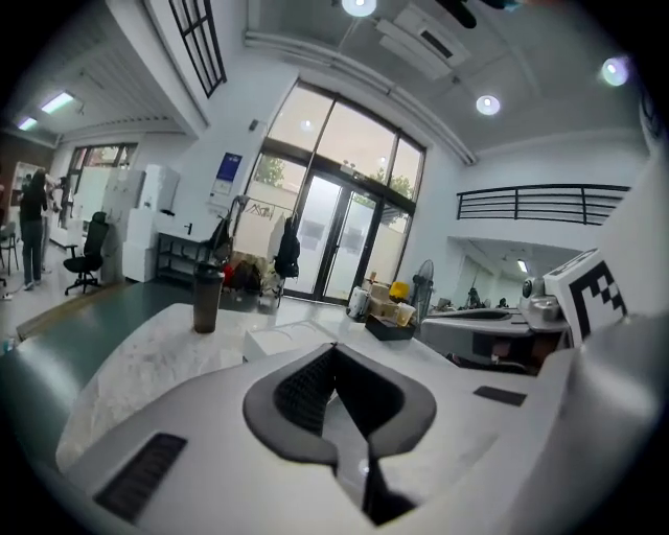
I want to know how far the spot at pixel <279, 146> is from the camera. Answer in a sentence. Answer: The spot at pixel <279, 146> has a depth from the camera of 2.33 m.
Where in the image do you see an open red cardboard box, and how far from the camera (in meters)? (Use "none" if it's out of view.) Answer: none
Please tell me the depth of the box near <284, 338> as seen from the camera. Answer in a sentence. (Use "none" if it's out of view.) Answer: The distance between the camera and the box near <284, 338> comes out to 0.40 m.
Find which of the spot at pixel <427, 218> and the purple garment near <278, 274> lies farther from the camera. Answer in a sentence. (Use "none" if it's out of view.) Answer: none
